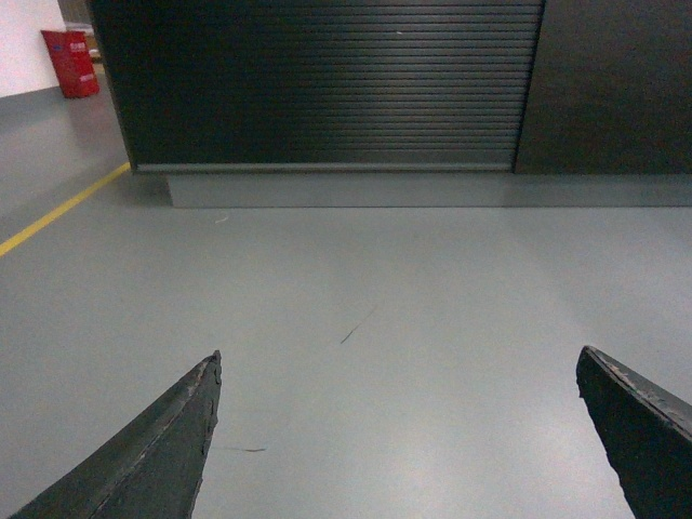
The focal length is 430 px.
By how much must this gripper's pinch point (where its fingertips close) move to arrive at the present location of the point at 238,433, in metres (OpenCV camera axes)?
(-0.224, 0.282, 0.696)

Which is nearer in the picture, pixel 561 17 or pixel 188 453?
pixel 188 453

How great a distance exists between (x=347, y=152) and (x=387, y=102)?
21.4 cm

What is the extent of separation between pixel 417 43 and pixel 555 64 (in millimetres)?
422

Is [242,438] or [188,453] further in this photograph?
[242,438]

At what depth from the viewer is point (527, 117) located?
1.401 m

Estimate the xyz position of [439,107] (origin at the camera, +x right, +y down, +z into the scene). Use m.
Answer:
(0.275, -0.525, 1.419)

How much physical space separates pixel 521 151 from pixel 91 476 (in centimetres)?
157.2

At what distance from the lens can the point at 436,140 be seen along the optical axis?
57.98 inches

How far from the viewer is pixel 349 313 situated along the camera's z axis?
1.108m

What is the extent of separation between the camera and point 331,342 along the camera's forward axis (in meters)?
1.012

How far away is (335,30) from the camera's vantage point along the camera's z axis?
131.2cm

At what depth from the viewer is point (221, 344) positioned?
1.006 m

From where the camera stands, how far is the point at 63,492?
66 mm

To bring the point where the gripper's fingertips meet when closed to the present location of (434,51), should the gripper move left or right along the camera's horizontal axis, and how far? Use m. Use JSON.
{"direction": "right", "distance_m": 0.233}

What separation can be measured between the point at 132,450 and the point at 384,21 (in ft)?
4.756

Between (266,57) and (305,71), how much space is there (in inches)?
5.02

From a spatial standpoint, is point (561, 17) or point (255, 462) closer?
point (255, 462)

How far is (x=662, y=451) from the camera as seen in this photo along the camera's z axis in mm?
73

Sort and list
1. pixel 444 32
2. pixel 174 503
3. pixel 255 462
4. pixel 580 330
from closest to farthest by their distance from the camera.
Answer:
pixel 174 503, pixel 255 462, pixel 580 330, pixel 444 32

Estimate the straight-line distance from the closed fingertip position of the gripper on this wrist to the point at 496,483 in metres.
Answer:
0.733

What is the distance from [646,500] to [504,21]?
1.478m

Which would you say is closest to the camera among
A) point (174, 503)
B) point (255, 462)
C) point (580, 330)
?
point (174, 503)

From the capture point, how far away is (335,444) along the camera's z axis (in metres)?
0.778

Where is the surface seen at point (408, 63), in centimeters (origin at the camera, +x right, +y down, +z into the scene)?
(16.5, -64.0, 135.4)

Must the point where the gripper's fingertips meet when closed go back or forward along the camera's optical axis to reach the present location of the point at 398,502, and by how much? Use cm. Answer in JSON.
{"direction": "forward", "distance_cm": 58.7}

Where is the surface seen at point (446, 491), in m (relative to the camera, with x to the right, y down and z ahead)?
(0.147, 0.365, 0.704)
